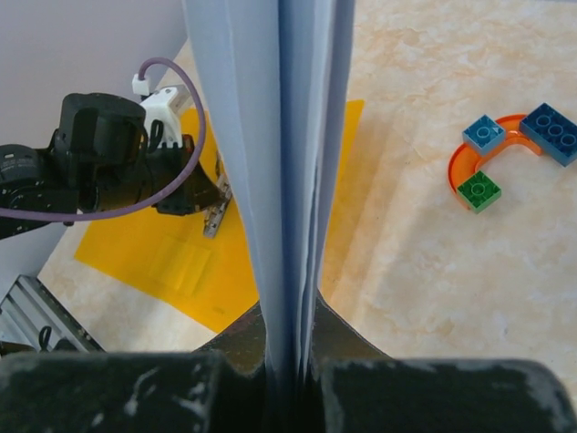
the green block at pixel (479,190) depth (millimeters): 419
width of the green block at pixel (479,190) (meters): 0.03
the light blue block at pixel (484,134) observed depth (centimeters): 44
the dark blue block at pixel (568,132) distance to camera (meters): 0.40
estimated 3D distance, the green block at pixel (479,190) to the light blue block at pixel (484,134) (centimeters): 7
